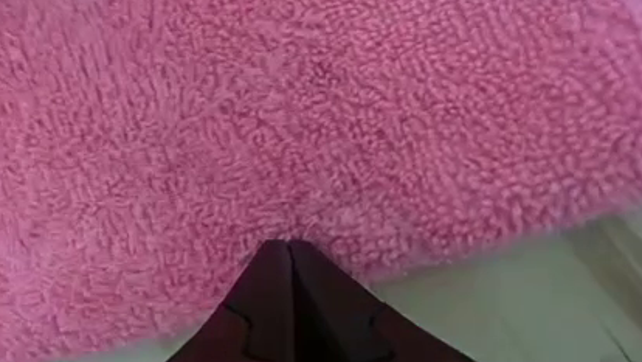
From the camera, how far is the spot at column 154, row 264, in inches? 4.4
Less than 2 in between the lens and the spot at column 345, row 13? No
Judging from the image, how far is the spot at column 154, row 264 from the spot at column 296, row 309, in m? 0.044
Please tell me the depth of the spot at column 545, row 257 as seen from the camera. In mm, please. 109
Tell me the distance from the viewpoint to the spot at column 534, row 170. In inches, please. 4.2
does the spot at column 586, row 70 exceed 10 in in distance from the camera No
